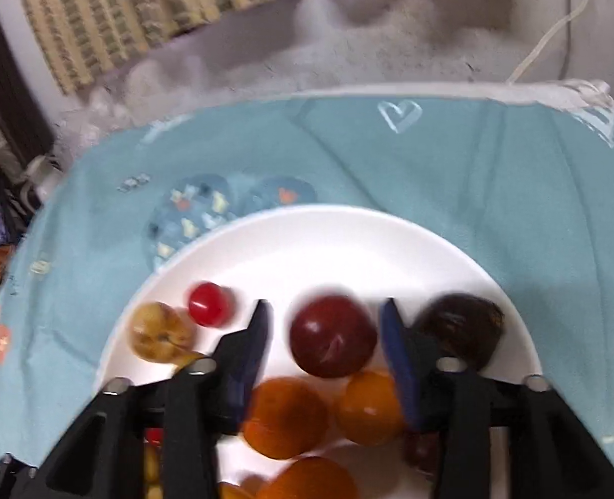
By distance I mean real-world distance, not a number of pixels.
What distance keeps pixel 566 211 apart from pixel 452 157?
4.16 inches

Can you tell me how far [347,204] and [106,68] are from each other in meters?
1.019

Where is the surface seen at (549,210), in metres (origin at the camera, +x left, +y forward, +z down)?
(-0.172, 0.168, -0.025)

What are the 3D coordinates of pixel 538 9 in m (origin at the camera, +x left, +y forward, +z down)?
(-0.566, 0.418, -0.589)

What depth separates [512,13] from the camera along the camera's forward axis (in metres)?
0.460

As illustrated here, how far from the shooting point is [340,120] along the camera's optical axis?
295mm

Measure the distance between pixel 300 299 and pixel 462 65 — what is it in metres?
0.792

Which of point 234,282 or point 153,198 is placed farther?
point 153,198

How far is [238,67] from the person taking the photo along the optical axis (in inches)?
30.29

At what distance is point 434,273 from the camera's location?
15.5 centimetres

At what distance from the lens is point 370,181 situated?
24.1cm

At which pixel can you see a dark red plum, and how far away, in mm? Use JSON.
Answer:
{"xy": [333, 336], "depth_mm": 131}

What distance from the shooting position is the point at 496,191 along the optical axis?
0.194m

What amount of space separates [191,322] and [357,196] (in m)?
0.147

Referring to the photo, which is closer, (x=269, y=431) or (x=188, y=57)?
(x=269, y=431)

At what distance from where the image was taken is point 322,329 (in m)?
0.132

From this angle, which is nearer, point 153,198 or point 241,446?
point 241,446

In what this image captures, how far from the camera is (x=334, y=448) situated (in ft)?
0.449

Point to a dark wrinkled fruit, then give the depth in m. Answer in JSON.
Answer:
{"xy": [464, 333], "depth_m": 0.120}
